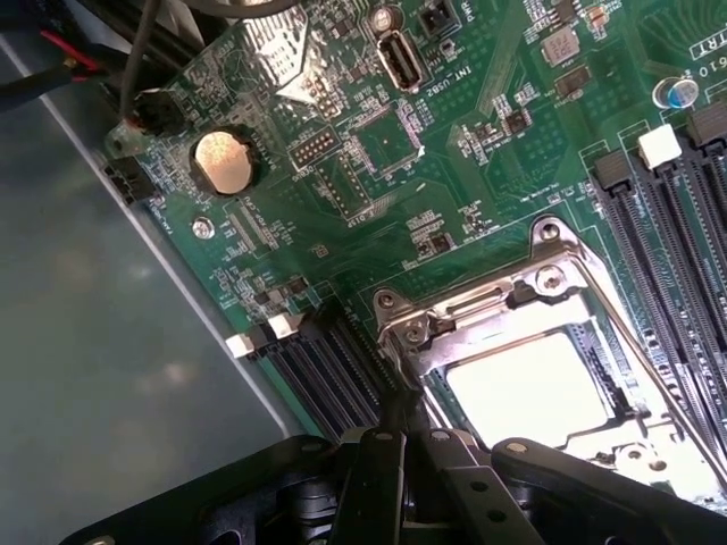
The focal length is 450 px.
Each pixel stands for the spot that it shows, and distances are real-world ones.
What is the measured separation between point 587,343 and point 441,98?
0.278 feet

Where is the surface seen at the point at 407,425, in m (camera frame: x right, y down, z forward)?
(0.012, 0.041, 0.123)

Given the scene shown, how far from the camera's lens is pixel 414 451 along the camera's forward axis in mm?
114

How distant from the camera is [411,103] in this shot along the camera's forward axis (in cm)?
12.5

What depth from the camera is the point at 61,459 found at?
0.366ft

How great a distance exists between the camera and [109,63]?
5.19 inches

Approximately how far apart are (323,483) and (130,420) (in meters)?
0.07

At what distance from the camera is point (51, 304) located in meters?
0.12

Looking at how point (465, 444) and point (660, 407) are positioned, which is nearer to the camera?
point (465, 444)

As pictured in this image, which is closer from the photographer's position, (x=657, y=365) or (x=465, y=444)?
(x=465, y=444)

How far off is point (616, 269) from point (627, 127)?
0.04 meters

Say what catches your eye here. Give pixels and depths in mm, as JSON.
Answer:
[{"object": "grey case wall", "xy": [92, 342], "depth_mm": 128}, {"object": "coin battery", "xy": [224, 159], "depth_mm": 141}, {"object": "thin metal lever", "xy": [621, 323], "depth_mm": 119}, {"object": "cpu cover", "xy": [500, 310], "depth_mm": 137}]

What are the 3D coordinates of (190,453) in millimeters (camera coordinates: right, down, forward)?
(-55, 56, 141)

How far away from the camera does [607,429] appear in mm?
145

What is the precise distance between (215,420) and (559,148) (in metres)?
0.14

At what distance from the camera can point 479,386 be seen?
14.8cm

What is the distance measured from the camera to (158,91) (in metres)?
0.14

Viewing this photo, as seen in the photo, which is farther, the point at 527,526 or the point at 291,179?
the point at 291,179
